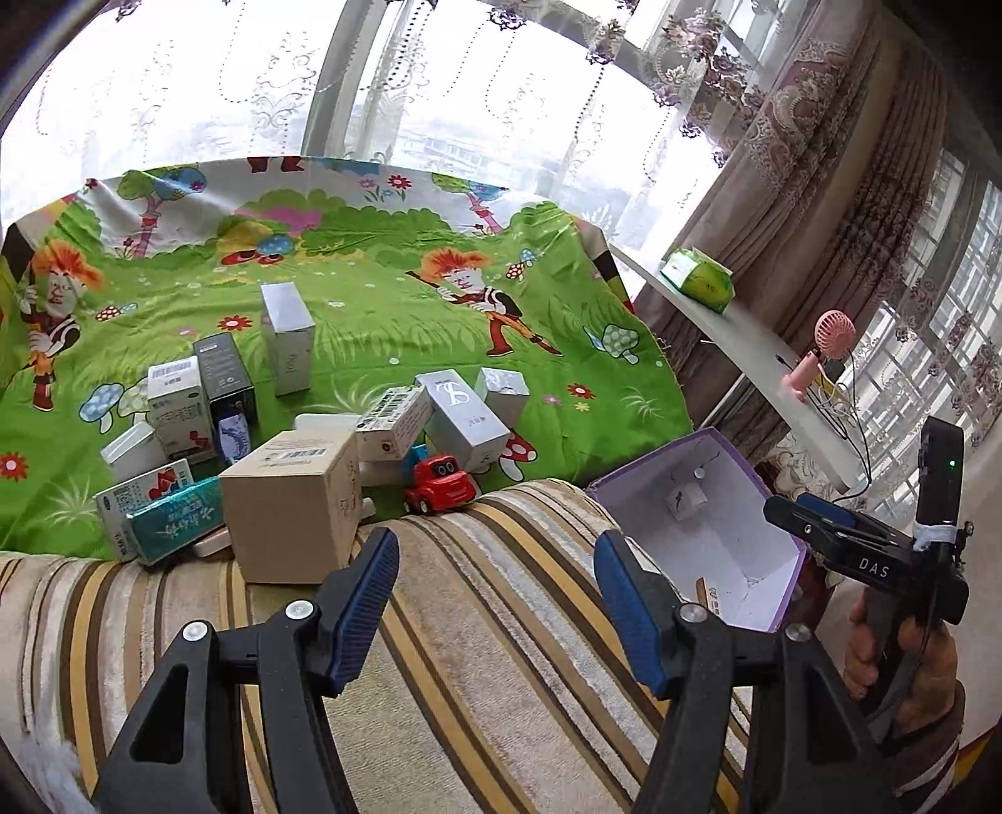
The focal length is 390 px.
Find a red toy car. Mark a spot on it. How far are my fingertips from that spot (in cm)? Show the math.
Where the fingertips would meet: at (493, 533), depth ≈ 13.1 cm
Red toy car: at (439, 486), depth ≈ 23.6 cm
Forward = object depth - fingertip depth = 23.6 - 13.1 = 10.5 cm
Right of the fingertips ≈ -3.3 cm
Down from the fingertips ≈ -0.2 cm
Straight-line distance = √(forward² + right² + down²) = √(10.5² + (-3.3)² + (-0.2)²) = 11.0 cm
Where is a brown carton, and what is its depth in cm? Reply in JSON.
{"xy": [292, 501], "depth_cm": 13.8}
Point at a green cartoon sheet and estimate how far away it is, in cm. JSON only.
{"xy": [376, 314], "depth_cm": 42.5}
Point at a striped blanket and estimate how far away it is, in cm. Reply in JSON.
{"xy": [501, 627], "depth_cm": 15.1}
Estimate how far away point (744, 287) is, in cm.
103.1
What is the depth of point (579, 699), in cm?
12.6
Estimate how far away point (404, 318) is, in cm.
44.1
